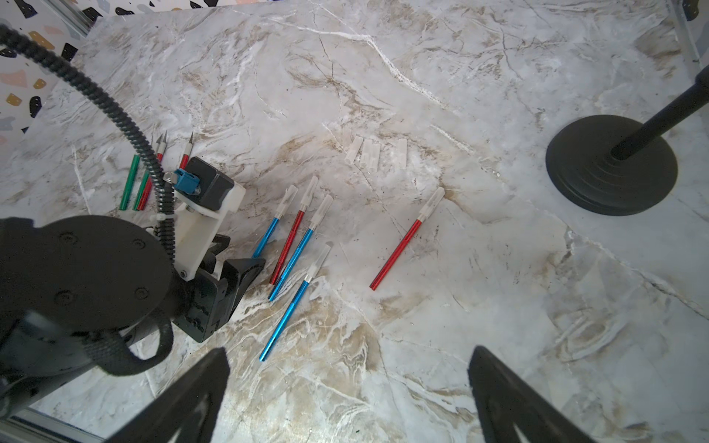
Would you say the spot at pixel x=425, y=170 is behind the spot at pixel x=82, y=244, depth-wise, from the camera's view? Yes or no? Yes.
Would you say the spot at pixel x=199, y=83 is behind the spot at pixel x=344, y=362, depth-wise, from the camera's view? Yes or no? Yes.
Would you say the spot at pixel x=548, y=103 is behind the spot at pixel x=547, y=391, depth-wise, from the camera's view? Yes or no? Yes.
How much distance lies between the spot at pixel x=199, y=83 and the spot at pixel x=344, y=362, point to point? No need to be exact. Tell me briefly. Roughly 506 millimetres.
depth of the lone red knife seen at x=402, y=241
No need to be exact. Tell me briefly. The camera is 292 millimetres from the lone red knife seen at x=402, y=241.
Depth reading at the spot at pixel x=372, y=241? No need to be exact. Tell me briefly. About 306 millimetres.
